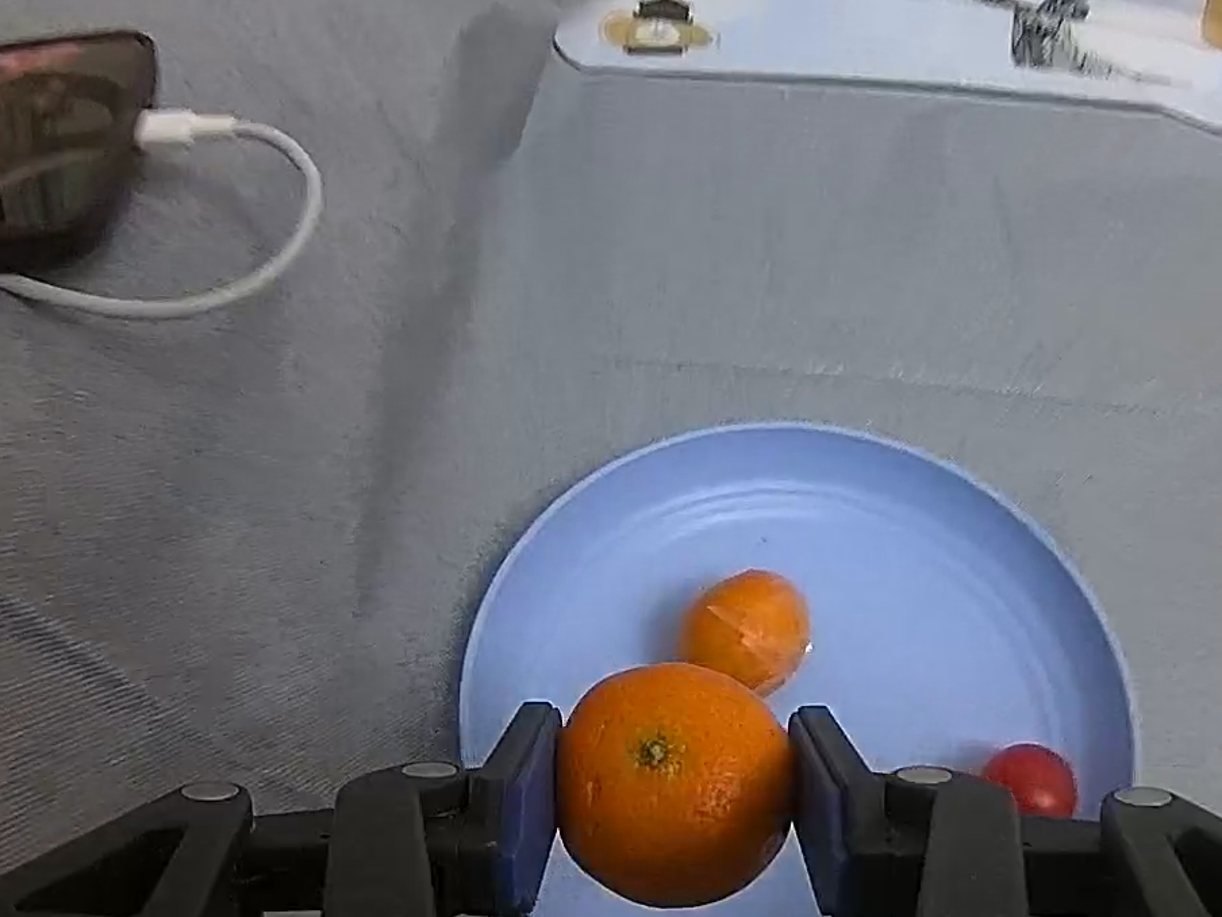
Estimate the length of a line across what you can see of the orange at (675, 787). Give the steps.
True span ~ 3.3 cm
Endpoints: (675, 663), (675, 906)
Span in the image = 906 - 663 = 243 px
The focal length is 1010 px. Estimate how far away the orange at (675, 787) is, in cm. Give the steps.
Distance = focal length * true span / span in the image = 1010 * 3.3 / 243 = 13.7 cm
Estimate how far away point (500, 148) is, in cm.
40.3
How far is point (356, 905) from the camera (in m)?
0.07
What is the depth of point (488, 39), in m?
0.35
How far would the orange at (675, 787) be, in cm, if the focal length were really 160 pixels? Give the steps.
Distance = focal length * true span / span in the image = 160 * 3.3 / 243 = 2.2 cm
